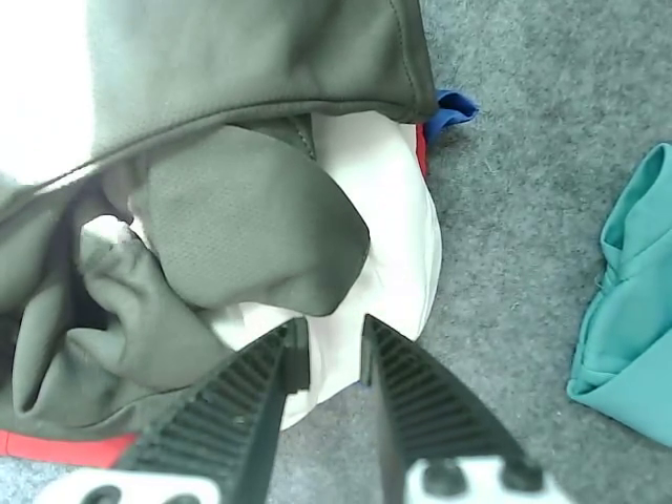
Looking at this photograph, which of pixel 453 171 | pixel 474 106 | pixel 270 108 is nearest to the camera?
pixel 270 108

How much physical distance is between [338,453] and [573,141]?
0.669 feet

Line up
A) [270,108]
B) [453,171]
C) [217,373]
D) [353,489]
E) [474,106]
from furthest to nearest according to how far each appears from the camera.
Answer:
[353,489] > [453,171] > [474,106] > [270,108] > [217,373]

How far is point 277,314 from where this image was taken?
149 millimetres

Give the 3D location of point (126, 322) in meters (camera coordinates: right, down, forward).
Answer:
(-0.060, 0.020, 0.138)

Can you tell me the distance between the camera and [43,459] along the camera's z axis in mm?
262

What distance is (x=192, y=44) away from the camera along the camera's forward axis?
0.126 metres

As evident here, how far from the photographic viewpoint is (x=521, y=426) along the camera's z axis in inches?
10.11

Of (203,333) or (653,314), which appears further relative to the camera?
(653,314)

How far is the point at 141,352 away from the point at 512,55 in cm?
20.9

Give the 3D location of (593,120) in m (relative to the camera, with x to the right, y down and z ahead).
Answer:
(0.127, -0.065, 0.233)

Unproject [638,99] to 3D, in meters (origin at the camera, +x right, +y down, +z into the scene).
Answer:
(0.148, -0.075, 0.231)

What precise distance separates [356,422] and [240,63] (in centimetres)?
19.9

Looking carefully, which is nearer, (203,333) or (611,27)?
(203,333)

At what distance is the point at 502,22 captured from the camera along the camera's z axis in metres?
0.227

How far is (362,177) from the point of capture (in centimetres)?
17.0

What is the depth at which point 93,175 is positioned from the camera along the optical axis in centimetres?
13.9

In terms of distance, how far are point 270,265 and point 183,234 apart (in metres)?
0.028

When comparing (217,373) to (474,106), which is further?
(474,106)

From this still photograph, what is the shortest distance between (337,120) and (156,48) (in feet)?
0.202

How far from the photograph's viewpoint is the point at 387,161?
174 mm

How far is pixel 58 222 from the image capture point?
135 millimetres

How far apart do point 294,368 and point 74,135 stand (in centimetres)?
8.1
